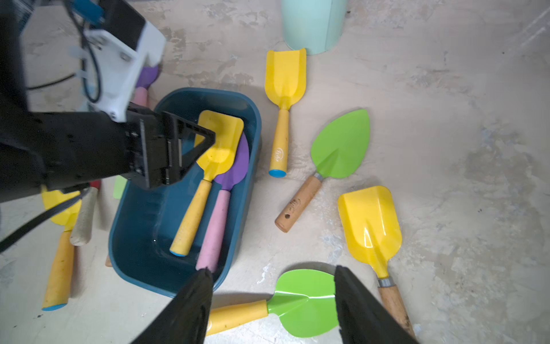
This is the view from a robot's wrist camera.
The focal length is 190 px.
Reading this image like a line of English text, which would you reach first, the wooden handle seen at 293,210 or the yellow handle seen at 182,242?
The yellow handle

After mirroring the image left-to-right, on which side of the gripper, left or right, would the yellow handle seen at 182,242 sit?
Right

